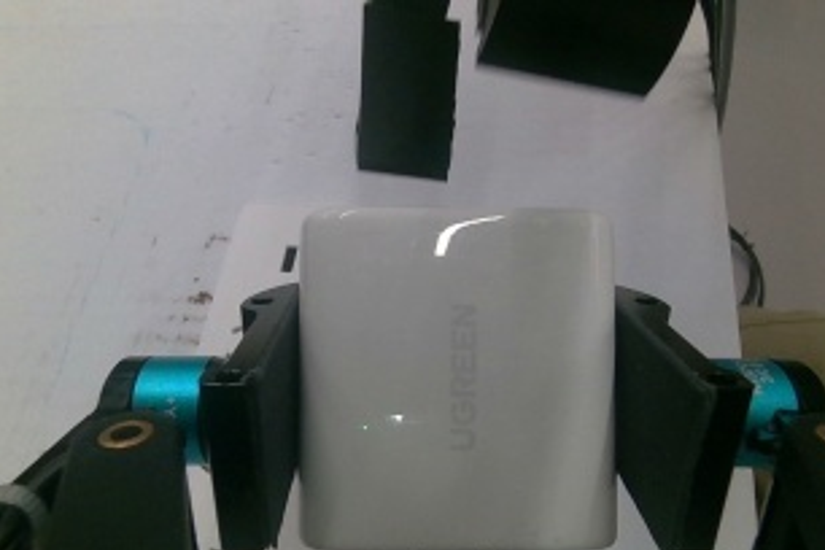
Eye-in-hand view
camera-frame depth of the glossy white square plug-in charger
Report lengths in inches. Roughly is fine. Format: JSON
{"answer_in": 3}
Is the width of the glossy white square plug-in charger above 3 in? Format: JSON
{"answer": false}
